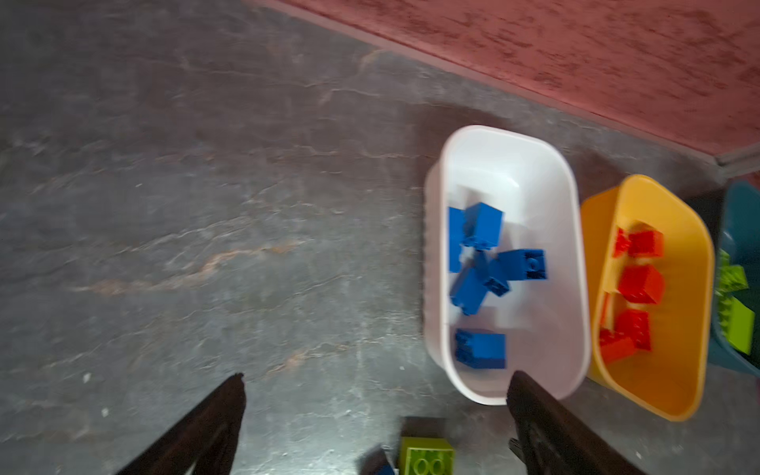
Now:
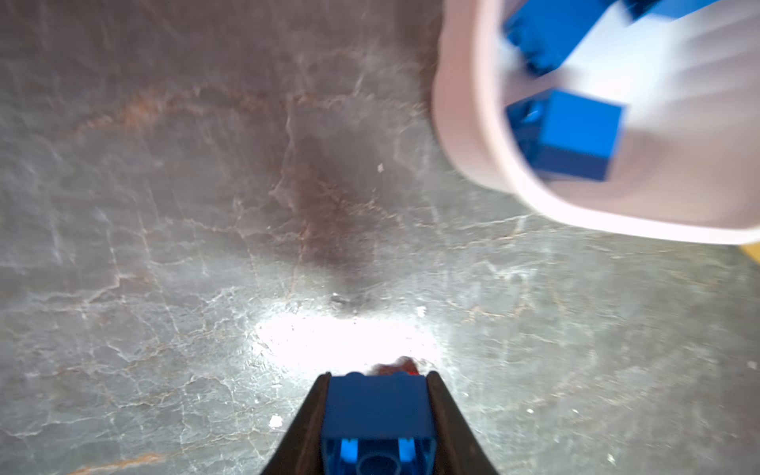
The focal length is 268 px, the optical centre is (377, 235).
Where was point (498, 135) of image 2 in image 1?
[455, 377]
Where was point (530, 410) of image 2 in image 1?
out of view
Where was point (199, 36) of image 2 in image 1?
[322, 322]
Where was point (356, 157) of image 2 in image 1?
[390, 364]
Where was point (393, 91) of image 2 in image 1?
[405, 330]
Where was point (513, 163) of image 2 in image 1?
[462, 386]
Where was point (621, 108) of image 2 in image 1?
[505, 334]
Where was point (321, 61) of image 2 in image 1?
[373, 323]
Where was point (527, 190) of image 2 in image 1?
[469, 395]
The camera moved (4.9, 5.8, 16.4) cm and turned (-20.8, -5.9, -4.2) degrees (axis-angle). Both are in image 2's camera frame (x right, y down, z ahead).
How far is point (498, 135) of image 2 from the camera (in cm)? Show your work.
Match in image 1: (455, 377)
Lens distortion: small, but non-square pixels can throw off triangulation
Depth ~ 7.7 cm
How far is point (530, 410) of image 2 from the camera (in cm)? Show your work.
Match in image 1: out of view, so can't triangulate
Depth ~ 18.7 cm
